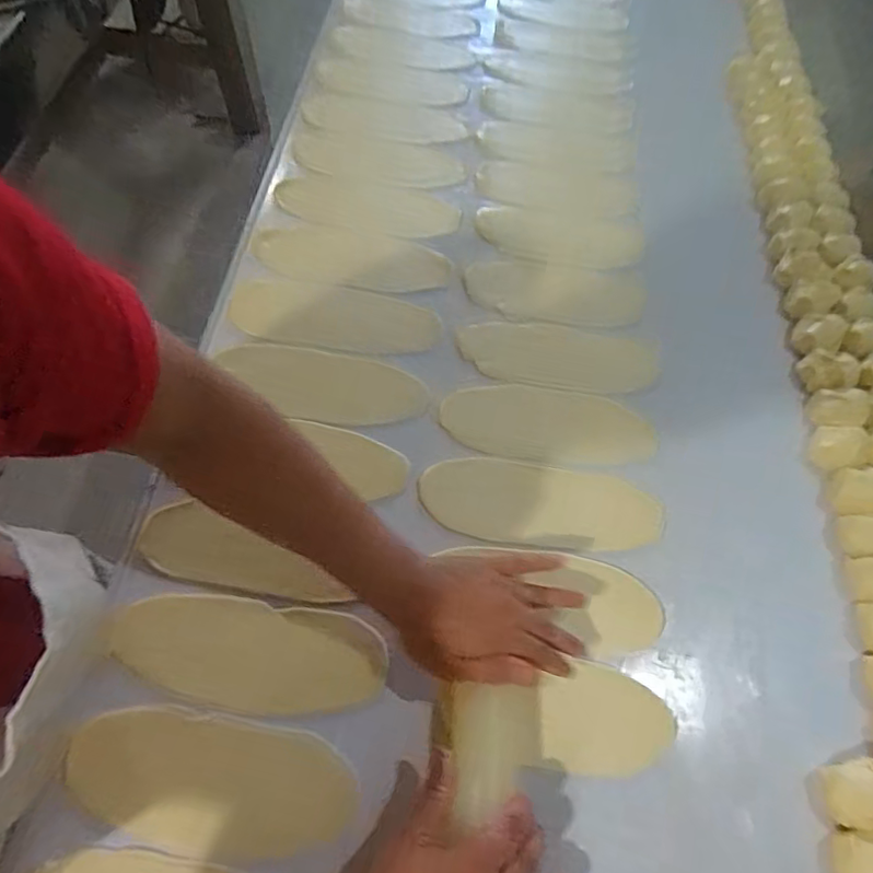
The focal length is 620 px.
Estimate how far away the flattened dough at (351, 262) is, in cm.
76.3
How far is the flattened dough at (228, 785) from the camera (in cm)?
46.2
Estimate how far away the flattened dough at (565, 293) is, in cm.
75.8
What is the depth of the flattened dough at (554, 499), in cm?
62.0
